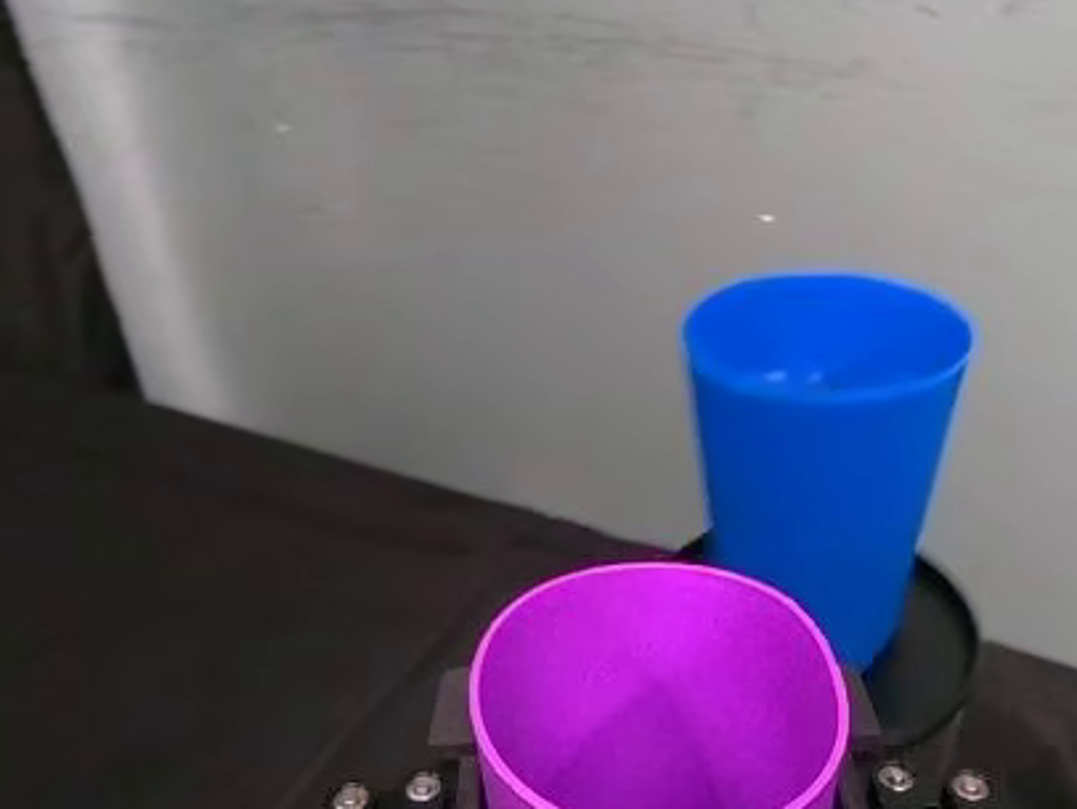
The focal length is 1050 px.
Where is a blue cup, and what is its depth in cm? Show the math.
Pixel: (831, 494)
Opposite edges: (699, 426), (929, 487)
Size in the image = sqrt((929 - 699)**2 + (487 - 426)**2) = 238 px
True size ~ 5.0 cm
Depth = focal length * true size / size in the image = 1050 * 5.0 / 238 = 22.1 cm
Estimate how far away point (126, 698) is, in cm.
38.3
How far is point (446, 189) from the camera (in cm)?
78.5
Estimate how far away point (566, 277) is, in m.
0.77
